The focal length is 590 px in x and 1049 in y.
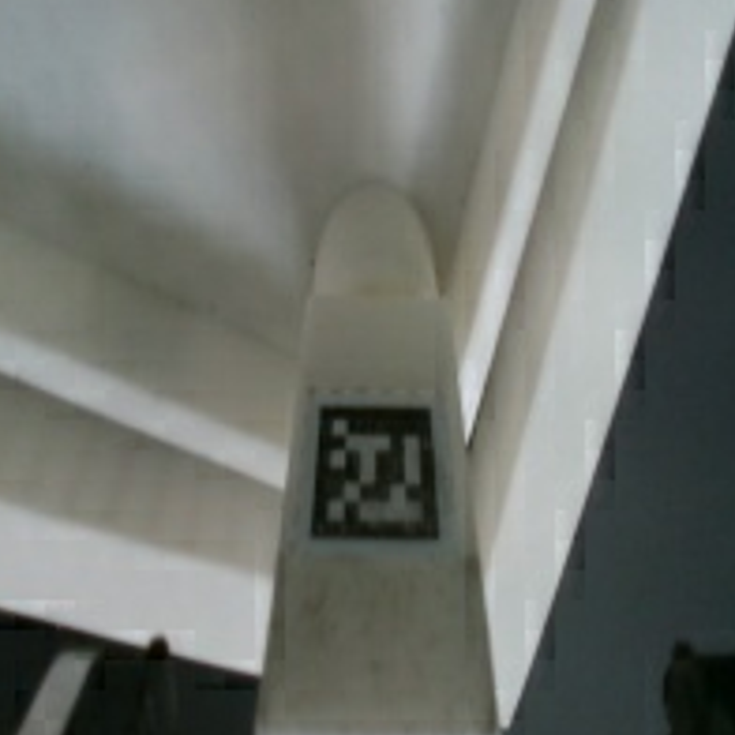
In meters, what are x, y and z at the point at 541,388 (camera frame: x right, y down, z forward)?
(0.041, 0.003, 0.140)

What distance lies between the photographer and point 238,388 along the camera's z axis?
6.01 inches

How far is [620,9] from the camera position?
0.377 feet

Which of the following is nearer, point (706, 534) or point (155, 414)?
point (155, 414)

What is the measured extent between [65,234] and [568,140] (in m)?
0.12

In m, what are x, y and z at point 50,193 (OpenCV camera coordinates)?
(-0.079, -0.024, 0.150)

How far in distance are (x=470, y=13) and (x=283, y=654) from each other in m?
0.10

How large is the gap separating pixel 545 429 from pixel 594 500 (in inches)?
2.18

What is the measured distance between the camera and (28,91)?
142 millimetres

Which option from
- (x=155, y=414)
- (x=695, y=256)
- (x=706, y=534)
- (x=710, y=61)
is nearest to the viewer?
(x=710, y=61)

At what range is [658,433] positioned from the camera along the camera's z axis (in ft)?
0.59

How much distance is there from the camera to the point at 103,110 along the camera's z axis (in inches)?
5.68

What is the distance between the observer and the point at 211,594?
0.516 ft

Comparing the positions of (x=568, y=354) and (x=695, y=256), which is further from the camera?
(x=695, y=256)

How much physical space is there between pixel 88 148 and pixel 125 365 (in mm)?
32

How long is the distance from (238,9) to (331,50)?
0.02m

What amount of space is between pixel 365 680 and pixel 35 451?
0.377ft

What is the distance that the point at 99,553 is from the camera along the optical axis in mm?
152

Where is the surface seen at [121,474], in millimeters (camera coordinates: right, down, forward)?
(-65, 16, 158)

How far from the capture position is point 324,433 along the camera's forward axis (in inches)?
4.04

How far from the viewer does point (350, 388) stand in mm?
109

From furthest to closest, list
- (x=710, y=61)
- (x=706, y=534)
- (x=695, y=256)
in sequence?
(x=706, y=534) > (x=695, y=256) > (x=710, y=61)

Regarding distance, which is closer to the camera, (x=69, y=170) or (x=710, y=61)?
(x=710, y=61)
